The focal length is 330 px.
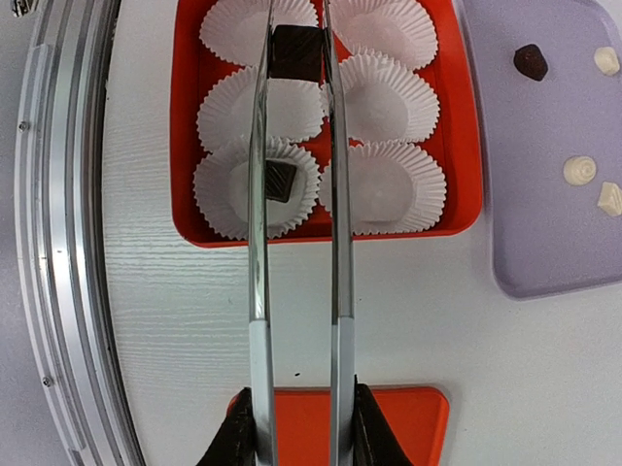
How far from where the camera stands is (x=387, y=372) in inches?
9.63

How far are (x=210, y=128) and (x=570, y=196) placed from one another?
0.30 m

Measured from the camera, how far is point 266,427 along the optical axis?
72mm

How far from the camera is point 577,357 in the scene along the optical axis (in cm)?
24.2

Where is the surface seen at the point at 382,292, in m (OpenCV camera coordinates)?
(0.058, 0.044, 0.241)

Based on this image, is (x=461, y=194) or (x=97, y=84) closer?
(x=461, y=194)

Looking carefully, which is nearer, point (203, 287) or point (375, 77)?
point (375, 77)

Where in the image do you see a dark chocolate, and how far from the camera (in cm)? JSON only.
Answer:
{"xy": [531, 62], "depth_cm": 21.2}

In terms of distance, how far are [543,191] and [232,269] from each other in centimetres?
26.3

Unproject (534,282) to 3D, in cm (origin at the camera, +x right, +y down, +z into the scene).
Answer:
(19.6, 4.1, 23.6)

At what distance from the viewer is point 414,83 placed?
208mm

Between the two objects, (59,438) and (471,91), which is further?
(59,438)

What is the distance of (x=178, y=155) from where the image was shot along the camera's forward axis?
0.19m

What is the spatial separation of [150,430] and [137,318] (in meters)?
0.11

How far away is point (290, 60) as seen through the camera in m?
0.14

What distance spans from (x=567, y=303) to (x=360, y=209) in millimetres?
220

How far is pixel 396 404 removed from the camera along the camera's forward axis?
244mm

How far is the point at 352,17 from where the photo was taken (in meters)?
0.22
